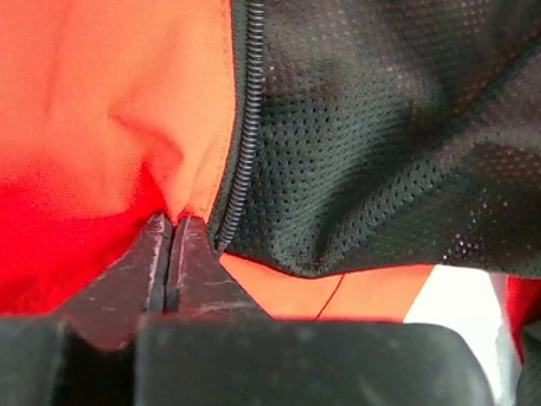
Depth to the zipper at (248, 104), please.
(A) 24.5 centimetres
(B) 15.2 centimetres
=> B
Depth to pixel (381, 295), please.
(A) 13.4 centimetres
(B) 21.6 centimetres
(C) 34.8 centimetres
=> B
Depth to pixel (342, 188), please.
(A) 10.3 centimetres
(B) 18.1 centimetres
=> B
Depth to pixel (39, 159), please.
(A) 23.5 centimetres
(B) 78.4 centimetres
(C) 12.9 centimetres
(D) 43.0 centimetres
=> C
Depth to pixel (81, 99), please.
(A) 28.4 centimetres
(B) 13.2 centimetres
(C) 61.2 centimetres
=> B
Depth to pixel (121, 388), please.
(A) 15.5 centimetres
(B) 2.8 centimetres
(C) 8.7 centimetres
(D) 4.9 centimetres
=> D
